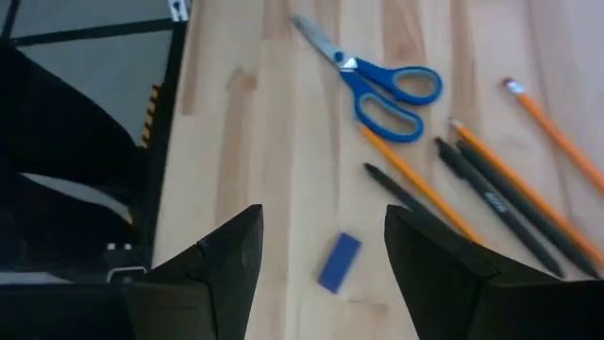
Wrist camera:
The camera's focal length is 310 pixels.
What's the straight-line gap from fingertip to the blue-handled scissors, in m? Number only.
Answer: 0.230
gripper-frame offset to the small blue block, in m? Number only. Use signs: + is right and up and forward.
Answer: (0.023, -0.116, 0.128)
